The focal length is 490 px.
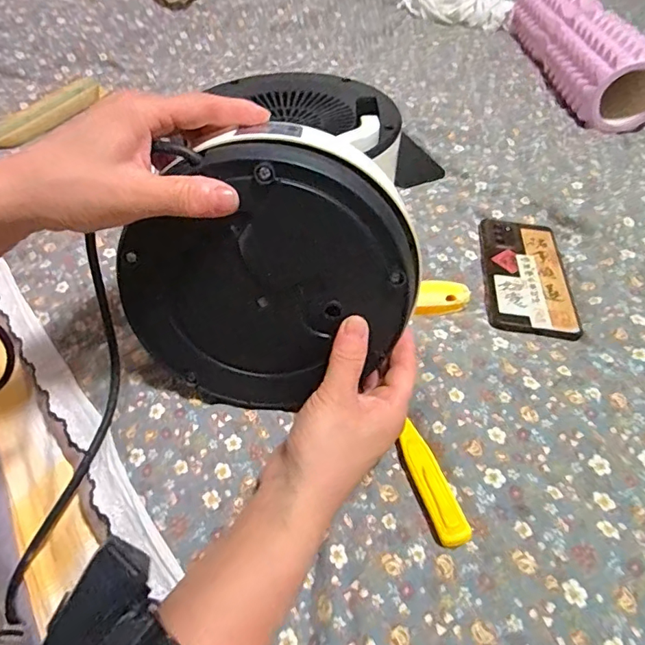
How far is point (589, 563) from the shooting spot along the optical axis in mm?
291

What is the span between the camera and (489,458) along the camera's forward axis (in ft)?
1.111

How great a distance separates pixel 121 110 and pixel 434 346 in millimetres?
285

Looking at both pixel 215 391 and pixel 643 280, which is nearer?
pixel 215 391

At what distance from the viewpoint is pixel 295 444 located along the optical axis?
299 millimetres

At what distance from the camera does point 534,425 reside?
1.162 ft

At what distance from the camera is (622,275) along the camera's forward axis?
47.8cm

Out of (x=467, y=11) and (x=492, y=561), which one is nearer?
(x=492, y=561)

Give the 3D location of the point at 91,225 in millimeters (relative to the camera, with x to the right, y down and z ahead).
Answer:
(-127, -53, 260)

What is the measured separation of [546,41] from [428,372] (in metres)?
0.797

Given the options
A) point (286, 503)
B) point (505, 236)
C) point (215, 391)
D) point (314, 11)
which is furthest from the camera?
point (314, 11)

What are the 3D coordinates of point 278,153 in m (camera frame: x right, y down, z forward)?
(-0.025, -0.096, 0.270)

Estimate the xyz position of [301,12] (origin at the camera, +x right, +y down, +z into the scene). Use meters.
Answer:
(-0.041, -0.590, 0.898)

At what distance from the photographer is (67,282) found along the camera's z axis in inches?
17.56

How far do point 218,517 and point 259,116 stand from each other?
0.850ft

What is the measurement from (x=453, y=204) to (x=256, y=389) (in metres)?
0.339

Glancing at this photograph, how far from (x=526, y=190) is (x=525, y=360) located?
26.6 cm

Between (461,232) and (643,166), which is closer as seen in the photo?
(461,232)

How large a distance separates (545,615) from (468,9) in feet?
3.584

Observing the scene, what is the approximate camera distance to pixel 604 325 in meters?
0.435

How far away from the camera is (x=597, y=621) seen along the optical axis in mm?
275

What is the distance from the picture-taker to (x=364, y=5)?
3.242 feet

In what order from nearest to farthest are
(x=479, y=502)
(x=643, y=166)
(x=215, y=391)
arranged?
(x=479, y=502)
(x=215, y=391)
(x=643, y=166)
